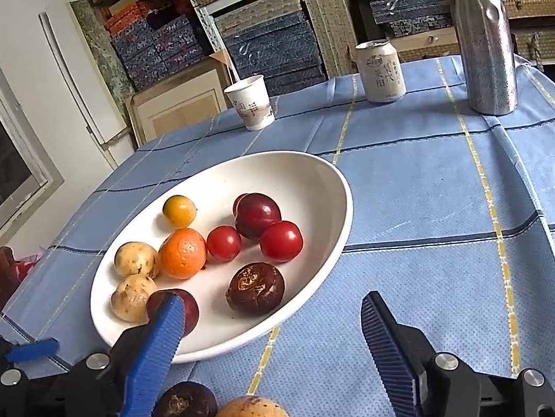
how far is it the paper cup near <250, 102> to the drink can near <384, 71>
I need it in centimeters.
22.6 cm
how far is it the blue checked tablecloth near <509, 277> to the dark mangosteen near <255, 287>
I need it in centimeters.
17.3 cm
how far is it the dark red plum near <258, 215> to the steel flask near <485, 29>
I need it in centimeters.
32.8 cm
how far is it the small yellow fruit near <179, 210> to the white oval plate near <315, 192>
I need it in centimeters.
14.6 cm
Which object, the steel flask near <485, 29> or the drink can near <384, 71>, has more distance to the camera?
the drink can
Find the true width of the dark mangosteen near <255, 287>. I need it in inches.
1.6 in
